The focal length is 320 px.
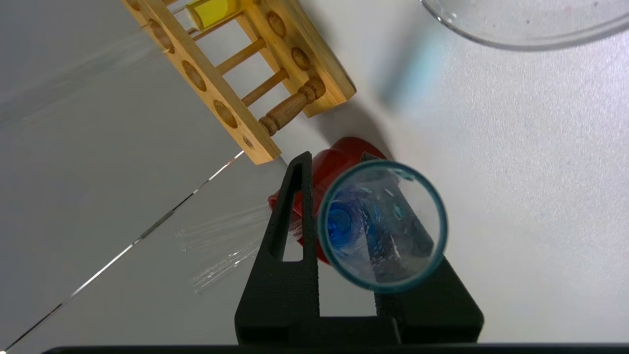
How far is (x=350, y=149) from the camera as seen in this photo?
269mm

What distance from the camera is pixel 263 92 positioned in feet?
0.824

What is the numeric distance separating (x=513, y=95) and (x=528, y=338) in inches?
10.92

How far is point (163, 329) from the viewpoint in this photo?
371mm

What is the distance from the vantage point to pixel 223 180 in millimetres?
412

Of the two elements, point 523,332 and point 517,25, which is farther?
point 523,332

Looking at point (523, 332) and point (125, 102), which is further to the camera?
point (125, 102)

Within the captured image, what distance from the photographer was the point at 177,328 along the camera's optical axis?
378mm

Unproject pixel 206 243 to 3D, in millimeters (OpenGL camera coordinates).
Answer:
(-133, -87, -398)

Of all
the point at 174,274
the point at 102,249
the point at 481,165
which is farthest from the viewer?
the point at 174,274

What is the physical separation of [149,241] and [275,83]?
247 millimetres

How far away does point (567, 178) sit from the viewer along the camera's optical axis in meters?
0.170

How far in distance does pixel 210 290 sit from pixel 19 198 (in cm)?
22.2

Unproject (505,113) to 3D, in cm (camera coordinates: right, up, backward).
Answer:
(10.5, 3.3, -17.0)

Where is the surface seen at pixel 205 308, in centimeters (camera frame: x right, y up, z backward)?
(-13.3, -16.8, -39.5)

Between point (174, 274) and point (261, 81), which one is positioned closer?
point (261, 81)

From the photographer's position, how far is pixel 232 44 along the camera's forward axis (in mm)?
323

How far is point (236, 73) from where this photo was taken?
36.3cm

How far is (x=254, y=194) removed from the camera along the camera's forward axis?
0.431m

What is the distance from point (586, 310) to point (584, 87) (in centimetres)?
18.5

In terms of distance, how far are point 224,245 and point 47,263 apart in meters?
0.181

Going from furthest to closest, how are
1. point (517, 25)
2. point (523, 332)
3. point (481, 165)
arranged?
point (523, 332), point (481, 165), point (517, 25)

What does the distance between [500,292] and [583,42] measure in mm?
264
